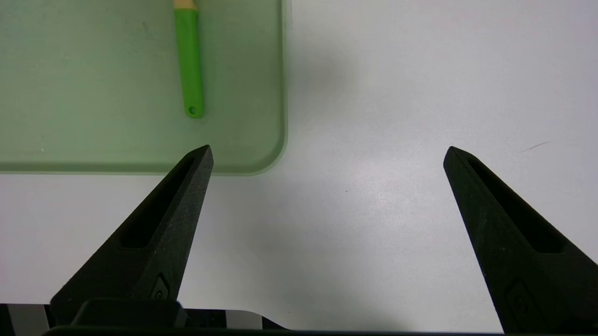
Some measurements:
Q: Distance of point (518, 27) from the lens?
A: 21.9cm.
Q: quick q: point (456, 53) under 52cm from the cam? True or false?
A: True.
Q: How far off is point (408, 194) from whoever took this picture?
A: 25.6cm.
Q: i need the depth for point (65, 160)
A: 25.8cm.
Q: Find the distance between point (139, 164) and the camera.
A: 25.7cm.
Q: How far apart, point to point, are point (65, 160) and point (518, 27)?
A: 37.7cm.
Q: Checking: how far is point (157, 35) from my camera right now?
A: 22.9cm.
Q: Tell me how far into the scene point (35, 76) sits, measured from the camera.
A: 24.1cm.
